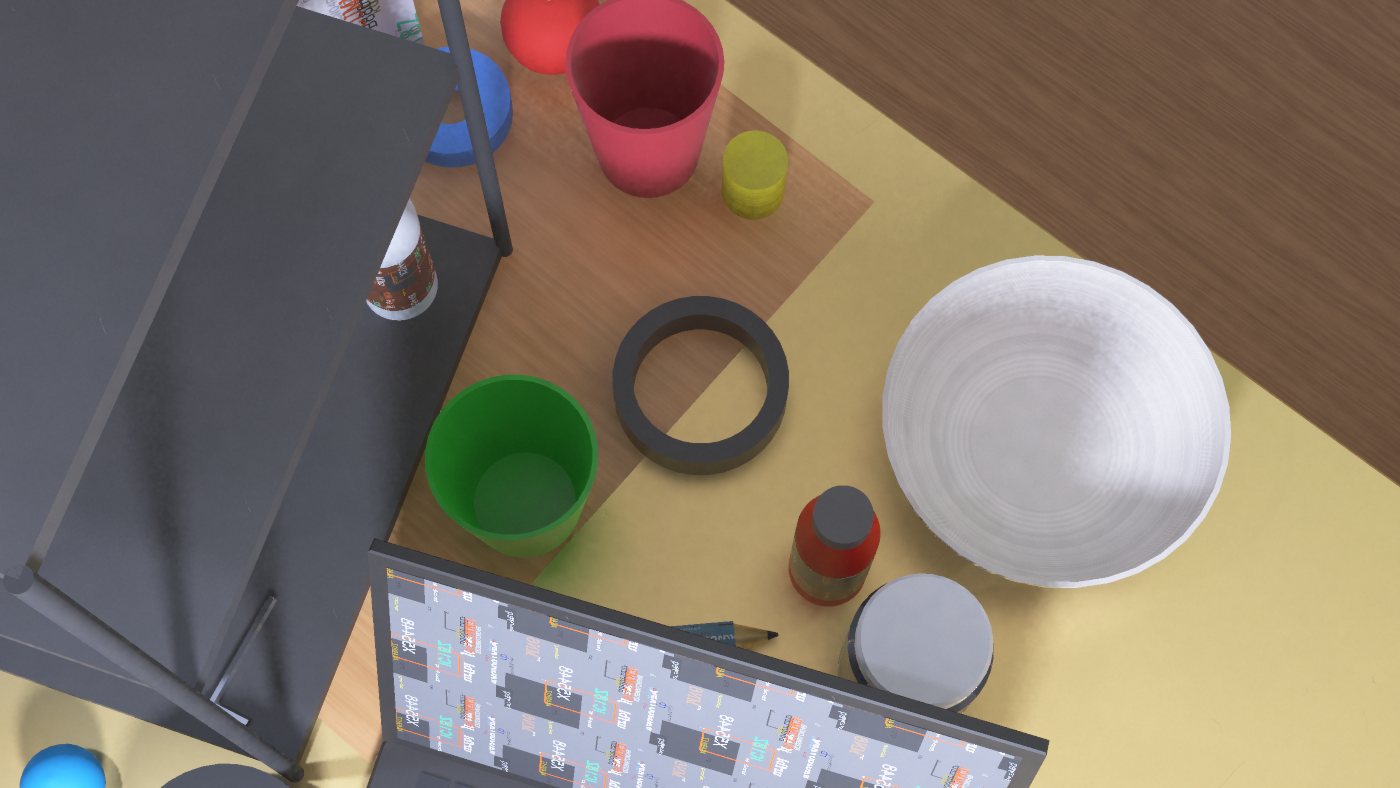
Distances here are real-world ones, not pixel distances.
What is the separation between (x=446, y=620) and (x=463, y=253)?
284mm

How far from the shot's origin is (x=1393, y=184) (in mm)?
2171

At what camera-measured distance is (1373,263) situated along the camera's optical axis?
2.140m

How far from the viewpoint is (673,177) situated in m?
1.118

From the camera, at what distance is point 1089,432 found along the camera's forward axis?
1096mm

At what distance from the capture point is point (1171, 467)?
1.075m

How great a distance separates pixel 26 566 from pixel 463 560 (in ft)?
1.558

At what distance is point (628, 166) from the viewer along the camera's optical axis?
1.092m

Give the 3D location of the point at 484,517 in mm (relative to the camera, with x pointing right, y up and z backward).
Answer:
(-119, -68, -1077)

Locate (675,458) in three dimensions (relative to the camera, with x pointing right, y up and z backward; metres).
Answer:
(-0.013, -0.035, -1.068)

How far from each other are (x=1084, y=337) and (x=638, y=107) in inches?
11.61

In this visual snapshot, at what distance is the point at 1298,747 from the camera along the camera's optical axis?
1.044 metres

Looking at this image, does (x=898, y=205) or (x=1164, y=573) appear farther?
(x=898, y=205)

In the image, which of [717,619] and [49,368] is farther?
[717,619]

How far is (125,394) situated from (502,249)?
12.17 inches

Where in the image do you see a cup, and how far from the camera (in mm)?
(513,463), 1087 mm

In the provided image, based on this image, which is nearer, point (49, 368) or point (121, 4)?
point (49, 368)

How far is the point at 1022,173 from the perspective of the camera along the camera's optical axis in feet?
7.125
